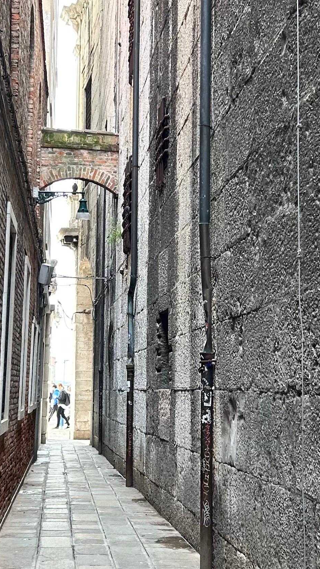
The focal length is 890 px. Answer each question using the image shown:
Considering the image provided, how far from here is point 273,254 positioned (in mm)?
4549

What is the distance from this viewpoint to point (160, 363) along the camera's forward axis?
9331 mm

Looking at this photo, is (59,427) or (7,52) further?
(59,427)

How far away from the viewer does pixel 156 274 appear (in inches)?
379

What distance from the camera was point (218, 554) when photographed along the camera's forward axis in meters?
5.77

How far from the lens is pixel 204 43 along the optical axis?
242 inches

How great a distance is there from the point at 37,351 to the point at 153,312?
7.54 m

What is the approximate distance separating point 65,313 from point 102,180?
90.8ft

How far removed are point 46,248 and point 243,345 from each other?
19900 millimetres

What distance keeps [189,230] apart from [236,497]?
2781 millimetres

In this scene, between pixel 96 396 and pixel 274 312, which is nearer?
pixel 274 312

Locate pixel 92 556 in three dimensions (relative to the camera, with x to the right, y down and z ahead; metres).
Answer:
(-0.49, 1.99, 6.52)

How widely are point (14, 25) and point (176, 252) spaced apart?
2945mm

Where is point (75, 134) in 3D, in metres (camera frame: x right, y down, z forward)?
(-1.55, -2.77, 16.31)

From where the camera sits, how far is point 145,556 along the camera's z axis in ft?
21.4

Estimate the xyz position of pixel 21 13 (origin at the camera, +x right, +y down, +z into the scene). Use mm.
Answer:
(-1476, -2887, 9344)

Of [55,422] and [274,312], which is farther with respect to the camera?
[55,422]

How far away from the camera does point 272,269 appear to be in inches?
180

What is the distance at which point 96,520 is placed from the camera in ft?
27.8

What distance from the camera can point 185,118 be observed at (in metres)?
7.89

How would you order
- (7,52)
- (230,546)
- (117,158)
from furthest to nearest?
(117,158)
(7,52)
(230,546)

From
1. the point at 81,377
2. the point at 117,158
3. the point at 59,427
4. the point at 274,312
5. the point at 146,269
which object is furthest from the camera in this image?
the point at 59,427

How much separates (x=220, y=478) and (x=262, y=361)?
131cm
